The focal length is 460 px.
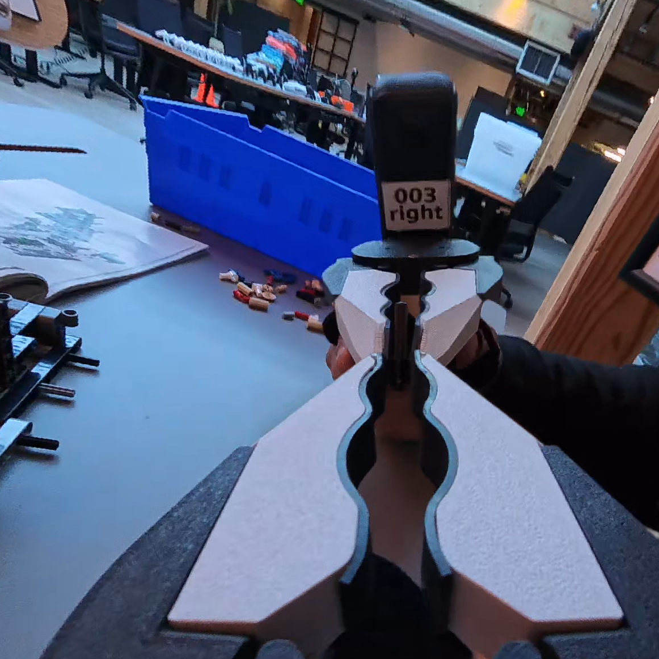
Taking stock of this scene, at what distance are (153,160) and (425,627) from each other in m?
0.535

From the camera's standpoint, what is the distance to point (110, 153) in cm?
72.6

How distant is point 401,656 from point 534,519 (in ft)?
0.481

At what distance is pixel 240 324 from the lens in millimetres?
392

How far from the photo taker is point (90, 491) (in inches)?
8.35

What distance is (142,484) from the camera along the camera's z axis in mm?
222

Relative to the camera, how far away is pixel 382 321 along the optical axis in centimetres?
17.2

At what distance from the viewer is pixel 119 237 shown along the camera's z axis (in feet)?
1.545

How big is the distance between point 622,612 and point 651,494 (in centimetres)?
37.0

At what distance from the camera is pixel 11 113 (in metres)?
0.740

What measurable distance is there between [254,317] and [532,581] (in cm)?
36.4

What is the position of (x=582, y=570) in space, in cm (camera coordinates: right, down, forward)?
(3.9, 3.7, 6.0)

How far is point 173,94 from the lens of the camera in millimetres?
3548

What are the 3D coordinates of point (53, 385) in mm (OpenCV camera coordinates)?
(-138, 33, 260)

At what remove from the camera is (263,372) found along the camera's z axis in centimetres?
33.7

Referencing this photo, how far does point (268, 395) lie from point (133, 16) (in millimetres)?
5041

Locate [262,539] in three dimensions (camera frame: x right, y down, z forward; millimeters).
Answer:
(-11, 35, 73)
